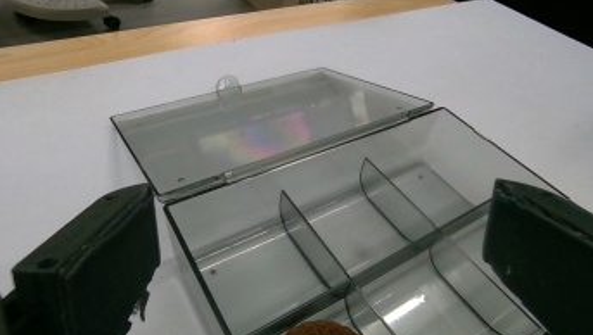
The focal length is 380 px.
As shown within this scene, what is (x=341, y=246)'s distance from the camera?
208 mm

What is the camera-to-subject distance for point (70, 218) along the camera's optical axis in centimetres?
19.7

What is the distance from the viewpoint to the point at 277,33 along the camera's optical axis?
0.383 m

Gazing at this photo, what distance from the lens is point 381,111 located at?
0.244m

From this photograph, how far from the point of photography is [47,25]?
5.237 feet

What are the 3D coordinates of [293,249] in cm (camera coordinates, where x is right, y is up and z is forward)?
(-0.2, -4.4, 20.1)

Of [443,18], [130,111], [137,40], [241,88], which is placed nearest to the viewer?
[130,111]

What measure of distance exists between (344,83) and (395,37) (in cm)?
14.0

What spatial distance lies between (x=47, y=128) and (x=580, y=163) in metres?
0.387

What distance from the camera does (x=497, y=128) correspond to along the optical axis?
12.34 inches

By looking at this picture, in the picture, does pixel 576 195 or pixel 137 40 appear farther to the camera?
pixel 137 40

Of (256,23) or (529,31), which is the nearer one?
(256,23)

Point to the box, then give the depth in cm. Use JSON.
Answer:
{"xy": [400, 228], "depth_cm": 21.7}

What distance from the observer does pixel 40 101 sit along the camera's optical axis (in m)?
0.263

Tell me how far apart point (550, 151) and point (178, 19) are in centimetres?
179.5

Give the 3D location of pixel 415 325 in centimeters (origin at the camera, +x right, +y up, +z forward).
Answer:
(5.7, -7.6, 17.9)

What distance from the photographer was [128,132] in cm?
24.7

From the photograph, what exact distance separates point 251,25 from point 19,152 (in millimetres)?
287
